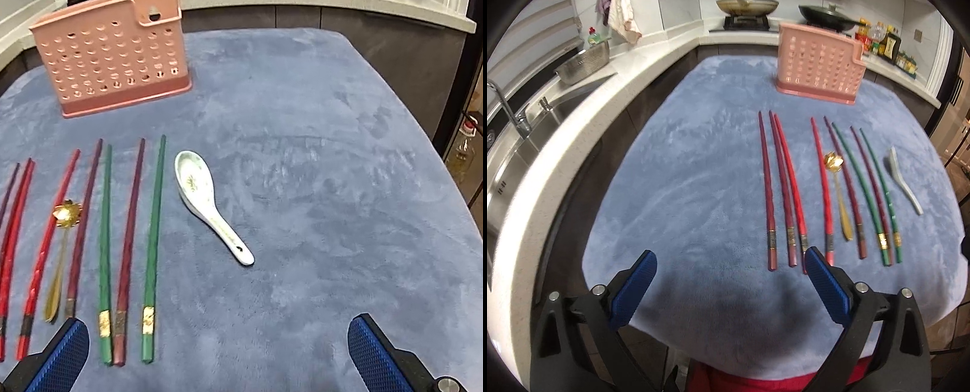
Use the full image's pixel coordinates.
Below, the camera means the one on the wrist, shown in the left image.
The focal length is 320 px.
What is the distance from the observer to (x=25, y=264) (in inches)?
9.39

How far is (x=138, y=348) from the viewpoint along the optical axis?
19.3 cm

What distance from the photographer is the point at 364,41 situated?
781mm

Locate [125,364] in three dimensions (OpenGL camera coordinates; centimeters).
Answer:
(-7.7, -11.2, -18.4)

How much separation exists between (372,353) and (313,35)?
0.59 metres

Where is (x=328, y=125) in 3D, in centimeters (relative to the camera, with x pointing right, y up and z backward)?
(9.8, 8.0, -34.9)

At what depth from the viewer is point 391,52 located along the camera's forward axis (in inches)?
31.74

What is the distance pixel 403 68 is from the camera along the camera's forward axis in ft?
2.77

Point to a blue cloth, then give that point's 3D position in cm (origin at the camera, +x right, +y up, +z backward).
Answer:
(322,195), at (7.1, 0.2, -28.0)

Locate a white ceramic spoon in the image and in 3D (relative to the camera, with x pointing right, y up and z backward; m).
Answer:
(209,207), at (-0.027, -0.009, -0.264)

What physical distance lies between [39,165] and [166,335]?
26.8 cm

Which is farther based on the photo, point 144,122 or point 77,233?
point 144,122

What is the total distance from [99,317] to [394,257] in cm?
23.3

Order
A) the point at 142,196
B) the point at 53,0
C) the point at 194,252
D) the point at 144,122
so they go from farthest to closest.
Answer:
1. the point at 53,0
2. the point at 144,122
3. the point at 142,196
4. the point at 194,252

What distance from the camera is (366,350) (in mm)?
95

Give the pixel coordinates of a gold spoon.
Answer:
(61, 257)

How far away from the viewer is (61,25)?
29.6 cm

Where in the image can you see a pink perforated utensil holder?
(114, 57)

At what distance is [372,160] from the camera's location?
1.024 ft

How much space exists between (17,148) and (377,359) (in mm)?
458
